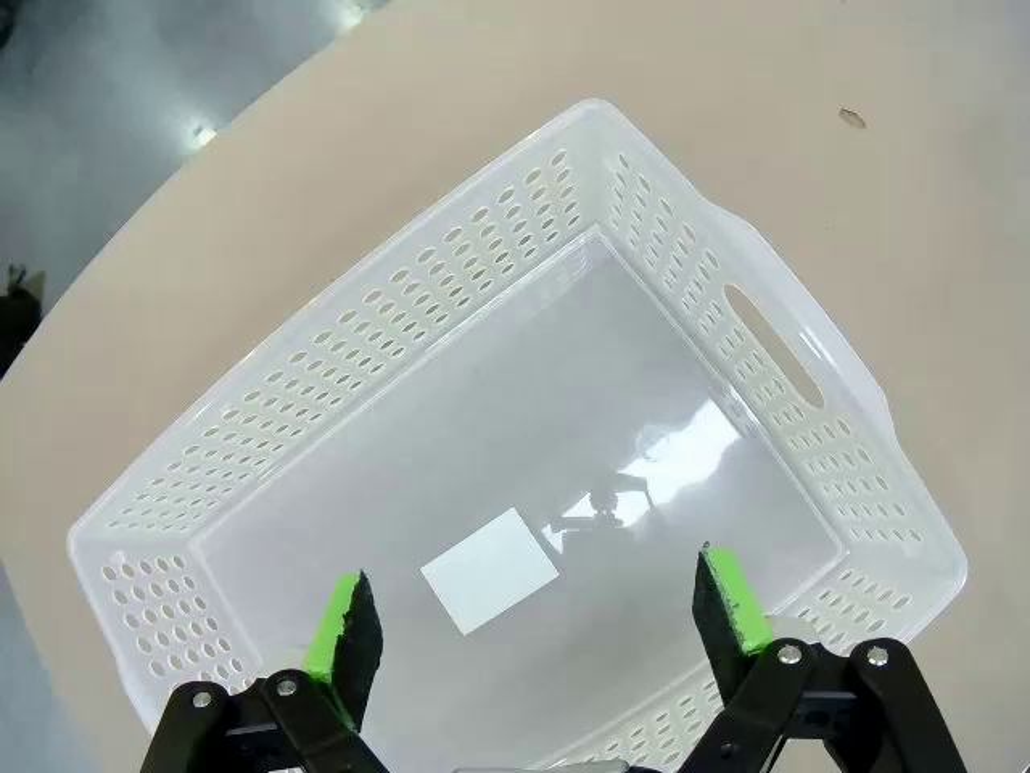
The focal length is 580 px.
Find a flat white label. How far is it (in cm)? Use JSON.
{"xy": [491, 569], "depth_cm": 24.1}
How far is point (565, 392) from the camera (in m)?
0.247
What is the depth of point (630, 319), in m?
0.247
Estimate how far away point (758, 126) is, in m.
0.251
